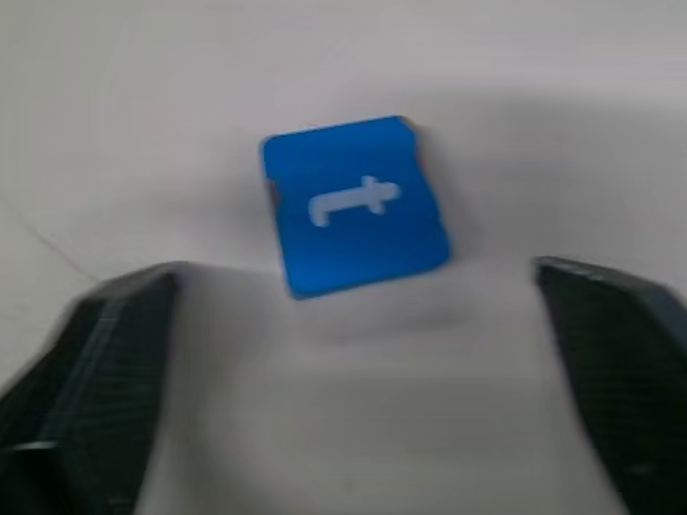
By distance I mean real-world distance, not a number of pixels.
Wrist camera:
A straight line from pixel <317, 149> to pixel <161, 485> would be 7 cm long.
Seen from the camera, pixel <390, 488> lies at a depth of 9 cm.
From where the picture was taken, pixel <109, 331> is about 7 cm away.
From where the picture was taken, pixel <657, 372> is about 7 cm away.
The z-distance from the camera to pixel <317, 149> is 11 cm.
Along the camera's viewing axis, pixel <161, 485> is 9 cm out.
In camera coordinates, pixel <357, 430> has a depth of 9 cm.
